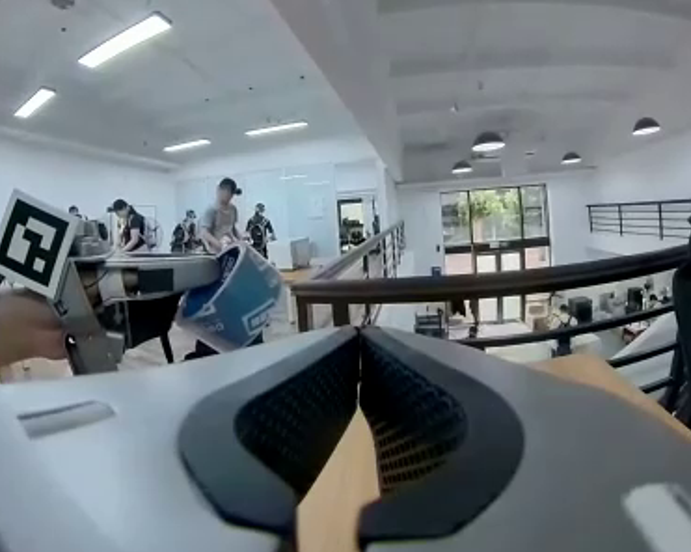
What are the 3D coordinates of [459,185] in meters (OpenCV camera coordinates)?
(3.153, -2.388, 7.048)

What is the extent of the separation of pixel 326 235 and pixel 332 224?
27.1 centimetres

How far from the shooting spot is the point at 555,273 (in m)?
0.819

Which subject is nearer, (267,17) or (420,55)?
(267,17)

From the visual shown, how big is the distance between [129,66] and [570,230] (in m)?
10.851

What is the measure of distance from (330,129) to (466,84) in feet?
9.749

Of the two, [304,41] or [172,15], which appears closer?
[304,41]

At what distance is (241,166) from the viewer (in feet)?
19.657

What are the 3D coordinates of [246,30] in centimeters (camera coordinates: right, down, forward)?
(-143.2, -317.9, 273.7)

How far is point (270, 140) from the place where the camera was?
571.0 centimetres

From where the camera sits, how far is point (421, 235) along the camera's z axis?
777.0 cm

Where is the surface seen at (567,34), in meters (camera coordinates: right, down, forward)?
(3.363, -3.362, 2.400)

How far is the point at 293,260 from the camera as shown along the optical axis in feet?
8.789

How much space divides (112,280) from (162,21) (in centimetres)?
259.2

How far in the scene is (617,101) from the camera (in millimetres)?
3835

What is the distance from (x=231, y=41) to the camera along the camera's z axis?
293.8 centimetres

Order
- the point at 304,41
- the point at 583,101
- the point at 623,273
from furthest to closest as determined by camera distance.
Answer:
the point at 583,101 > the point at 304,41 > the point at 623,273

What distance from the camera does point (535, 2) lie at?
1930 millimetres

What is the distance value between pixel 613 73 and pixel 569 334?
6.203 meters

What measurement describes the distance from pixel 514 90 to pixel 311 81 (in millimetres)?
4145

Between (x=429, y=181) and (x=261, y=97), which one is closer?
(x=261, y=97)

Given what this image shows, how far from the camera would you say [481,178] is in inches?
270.62

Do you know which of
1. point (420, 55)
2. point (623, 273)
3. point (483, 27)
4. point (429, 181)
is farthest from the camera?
point (429, 181)
